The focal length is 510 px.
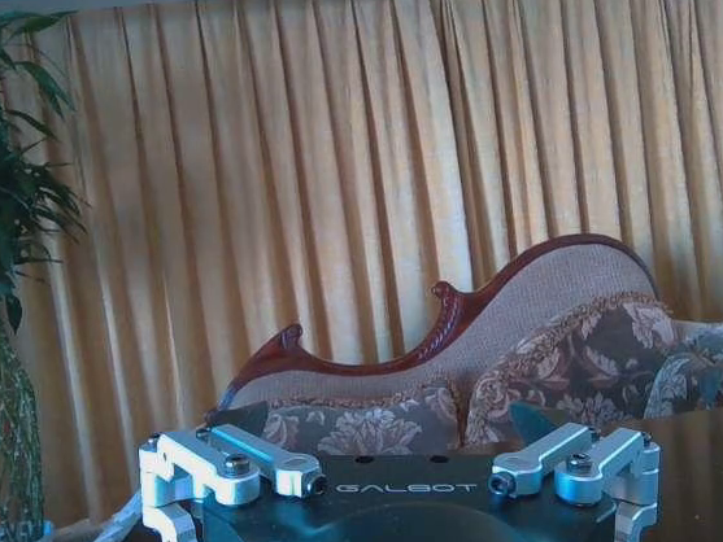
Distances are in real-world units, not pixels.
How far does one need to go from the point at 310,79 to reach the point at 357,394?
4.820ft

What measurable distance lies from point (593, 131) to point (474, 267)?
90.1 centimetres

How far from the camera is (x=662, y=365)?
1.53 meters

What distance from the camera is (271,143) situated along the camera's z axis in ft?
7.76

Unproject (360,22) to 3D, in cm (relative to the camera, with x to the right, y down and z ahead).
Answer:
(-0.6, -114.2, 239.1)

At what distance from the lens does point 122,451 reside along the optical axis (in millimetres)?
2297

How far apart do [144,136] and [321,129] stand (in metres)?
0.80

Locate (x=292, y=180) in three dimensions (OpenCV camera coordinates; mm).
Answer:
(-315, -413, 2369)

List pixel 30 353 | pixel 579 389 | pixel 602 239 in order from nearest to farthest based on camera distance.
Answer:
pixel 579 389, pixel 602 239, pixel 30 353

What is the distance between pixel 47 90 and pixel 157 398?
135.2 cm

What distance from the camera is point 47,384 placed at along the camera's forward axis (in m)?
2.28

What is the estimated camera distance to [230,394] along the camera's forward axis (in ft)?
5.83

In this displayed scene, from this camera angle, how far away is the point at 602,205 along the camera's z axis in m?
2.49

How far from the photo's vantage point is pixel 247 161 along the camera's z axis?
92.88 inches

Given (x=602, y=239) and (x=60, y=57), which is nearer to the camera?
(x=602, y=239)

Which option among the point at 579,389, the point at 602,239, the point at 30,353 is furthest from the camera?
the point at 30,353

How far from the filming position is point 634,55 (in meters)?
2.51

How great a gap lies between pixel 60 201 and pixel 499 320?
1.64 m

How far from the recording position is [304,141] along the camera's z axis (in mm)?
2373

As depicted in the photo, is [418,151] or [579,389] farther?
[418,151]

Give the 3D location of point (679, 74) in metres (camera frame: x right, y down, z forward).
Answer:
(1.559, -0.964, 2.523)

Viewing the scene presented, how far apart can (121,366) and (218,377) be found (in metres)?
0.43

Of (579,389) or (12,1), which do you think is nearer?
(579,389)
